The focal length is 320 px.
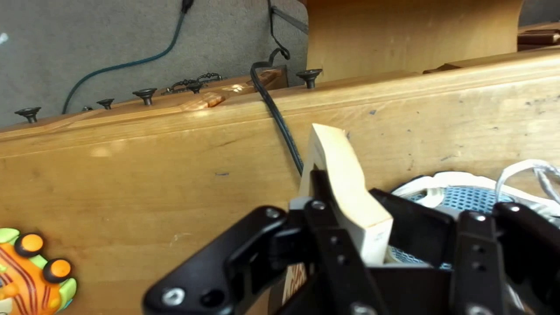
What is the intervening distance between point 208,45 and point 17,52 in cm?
72.3

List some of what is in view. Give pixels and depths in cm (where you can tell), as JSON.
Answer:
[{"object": "black cable", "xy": [280, 122]}, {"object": "orange toy", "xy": [30, 276], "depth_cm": 36.3}]

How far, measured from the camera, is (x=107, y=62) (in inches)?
43.63

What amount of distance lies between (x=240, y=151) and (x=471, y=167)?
0.213m

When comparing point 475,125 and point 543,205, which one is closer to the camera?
point 543,205

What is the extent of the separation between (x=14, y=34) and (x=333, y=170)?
1.443 meters

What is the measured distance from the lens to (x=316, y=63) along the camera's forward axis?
0.629m

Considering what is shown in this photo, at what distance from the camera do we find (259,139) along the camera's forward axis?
307mm

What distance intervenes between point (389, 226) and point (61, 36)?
4.411 feet

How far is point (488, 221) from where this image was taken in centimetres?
11.6

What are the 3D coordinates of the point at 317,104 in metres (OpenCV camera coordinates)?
(0.032, -0.049, 0.292)

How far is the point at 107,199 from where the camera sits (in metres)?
0.355

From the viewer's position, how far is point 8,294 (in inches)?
13.62

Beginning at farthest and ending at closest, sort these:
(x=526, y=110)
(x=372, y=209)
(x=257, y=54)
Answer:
(x=257, y=54) > (x=526, y=110) > (x=372, y=209)

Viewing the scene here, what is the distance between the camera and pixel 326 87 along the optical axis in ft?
1.126

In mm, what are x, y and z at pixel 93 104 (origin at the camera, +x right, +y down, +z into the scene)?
(-690, -197, 1175)

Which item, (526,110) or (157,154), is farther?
(157,154)

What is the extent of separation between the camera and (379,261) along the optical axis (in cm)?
11.7
